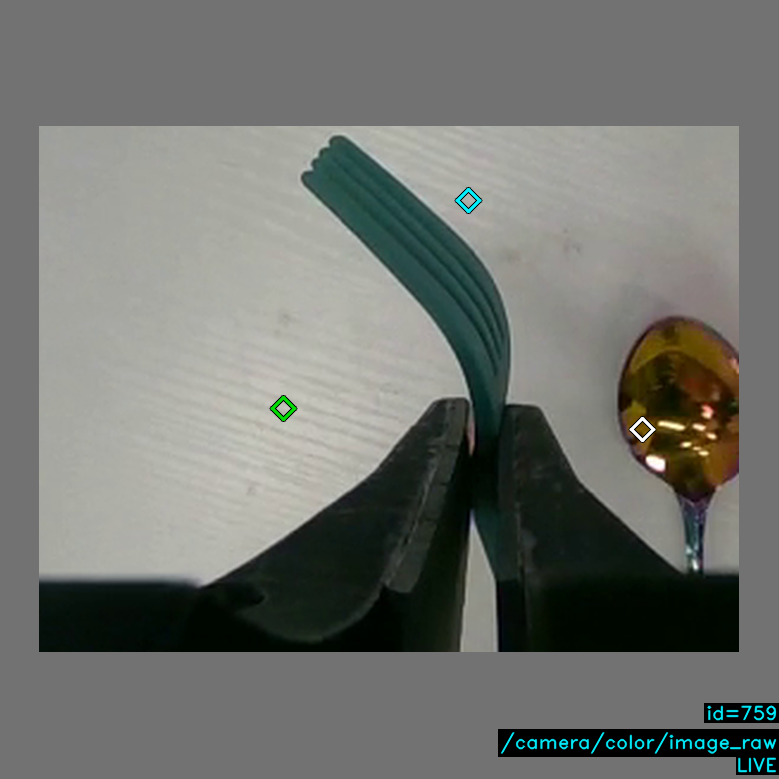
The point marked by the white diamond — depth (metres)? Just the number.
0.220
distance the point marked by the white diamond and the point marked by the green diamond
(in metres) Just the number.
0.092
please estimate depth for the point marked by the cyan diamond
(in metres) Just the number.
0.223
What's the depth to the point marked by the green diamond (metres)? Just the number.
0.248
